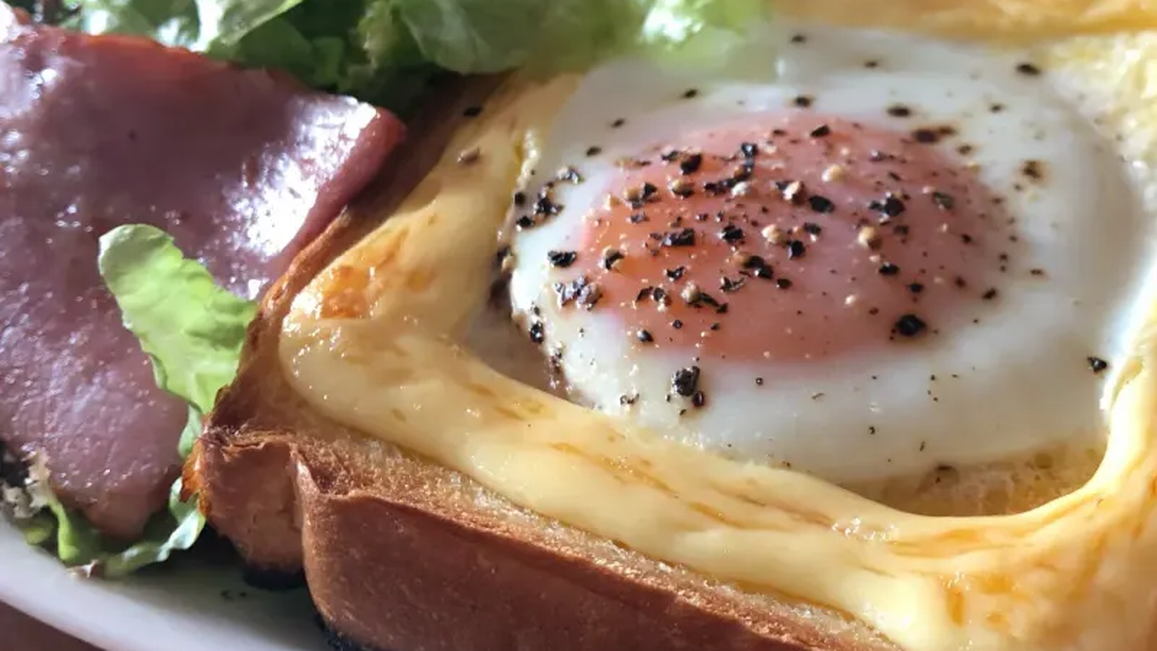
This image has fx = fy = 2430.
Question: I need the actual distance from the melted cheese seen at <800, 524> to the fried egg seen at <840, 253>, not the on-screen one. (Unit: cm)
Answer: approx. 3.8cm

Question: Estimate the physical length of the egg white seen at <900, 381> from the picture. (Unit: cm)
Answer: approx. 7.8cm

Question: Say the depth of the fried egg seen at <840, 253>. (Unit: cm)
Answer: approx. 29.5cm

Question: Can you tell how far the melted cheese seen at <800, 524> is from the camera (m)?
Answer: approx. 0.272m

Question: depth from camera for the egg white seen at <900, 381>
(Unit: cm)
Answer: approx. 28.6cm

